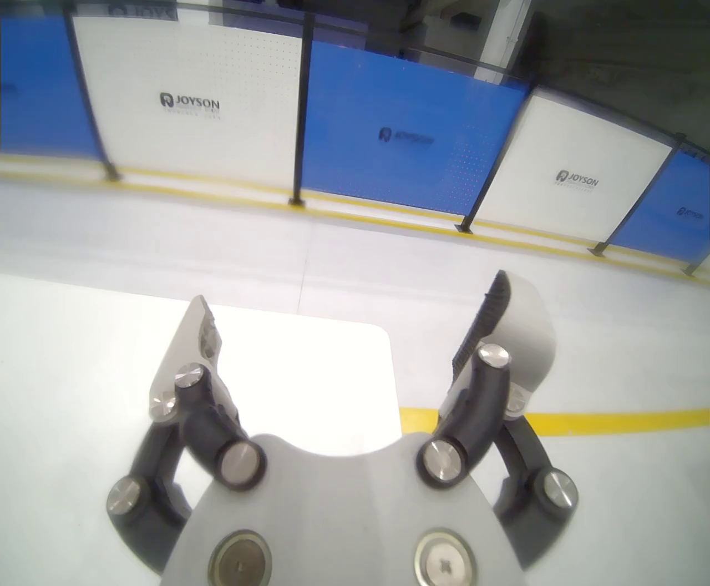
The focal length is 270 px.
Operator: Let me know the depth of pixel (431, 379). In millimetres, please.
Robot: 1160 mm
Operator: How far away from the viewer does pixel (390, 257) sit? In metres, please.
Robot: 1.773 m
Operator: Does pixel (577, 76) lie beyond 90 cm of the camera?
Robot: Yes
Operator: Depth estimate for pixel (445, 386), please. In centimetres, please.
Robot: 114.4 cm
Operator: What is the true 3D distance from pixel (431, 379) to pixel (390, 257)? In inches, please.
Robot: 33.7 in
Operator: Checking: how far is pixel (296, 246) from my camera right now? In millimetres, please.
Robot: 1687 mm
